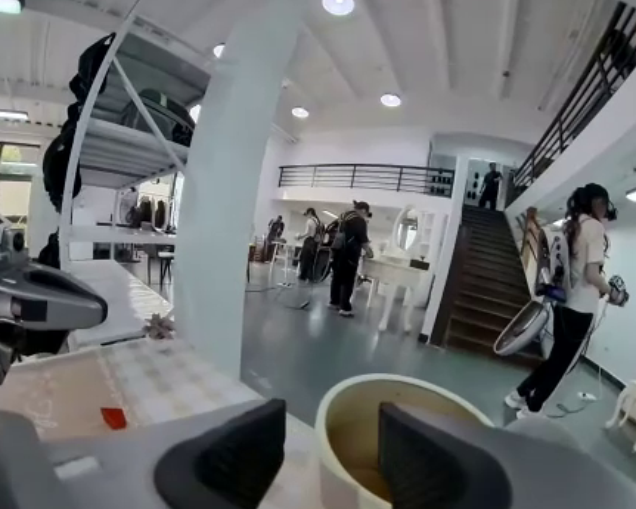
Find out if the container at x=354, y=484 is farther than 0.2 m from the camera Answer: No
Which one is less deep in the scene, point x=306, y=194 or point x=533, y=236? Answer: Point x=533, y=236
Which one is closer to the lens, point x=236, y=174 or point x=481, y=292, in this image? Answer: Point x=236, y=174
From where the camera stands, is point x=402, y=90 or point x=366, y=263 closer? Answer: Point x=366, y=263
how far is the container at x=354, y=484 from point x=481, y=292 in real life Answer: 3.41 m
Give me the depth of point x=385, y=208. Answer: 5.70 m
So how far is point x=402, y=90 from point x=236, y=174? Answer: 6.44 m
